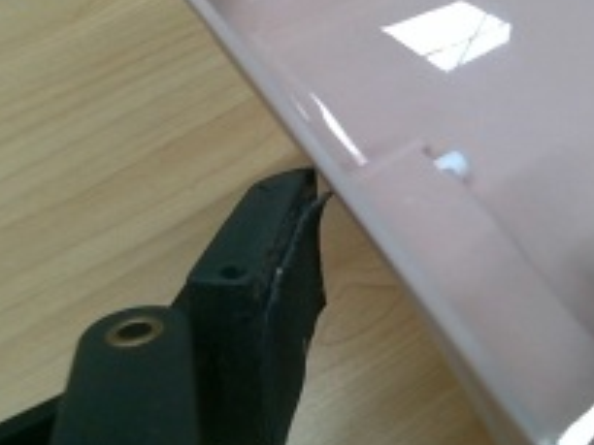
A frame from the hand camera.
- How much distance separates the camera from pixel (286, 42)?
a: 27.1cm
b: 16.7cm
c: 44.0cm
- b
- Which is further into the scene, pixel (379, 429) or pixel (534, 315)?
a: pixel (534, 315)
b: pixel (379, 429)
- b
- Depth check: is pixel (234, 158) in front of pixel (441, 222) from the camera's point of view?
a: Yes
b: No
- b
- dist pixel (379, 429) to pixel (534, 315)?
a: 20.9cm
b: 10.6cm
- b
